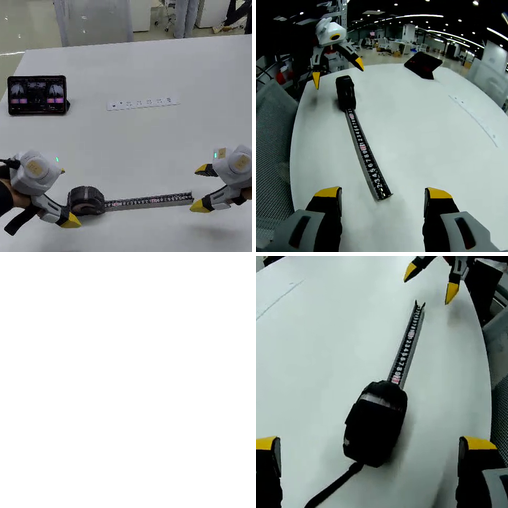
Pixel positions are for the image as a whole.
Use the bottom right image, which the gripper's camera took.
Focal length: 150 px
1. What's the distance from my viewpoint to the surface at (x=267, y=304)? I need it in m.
0.332
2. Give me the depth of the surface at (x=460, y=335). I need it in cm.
29.4
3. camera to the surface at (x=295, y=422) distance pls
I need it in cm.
18.5
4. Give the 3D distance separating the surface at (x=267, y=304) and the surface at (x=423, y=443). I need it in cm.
53.0
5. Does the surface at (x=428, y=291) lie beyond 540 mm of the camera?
No
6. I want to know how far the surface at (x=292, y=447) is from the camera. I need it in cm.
16.7
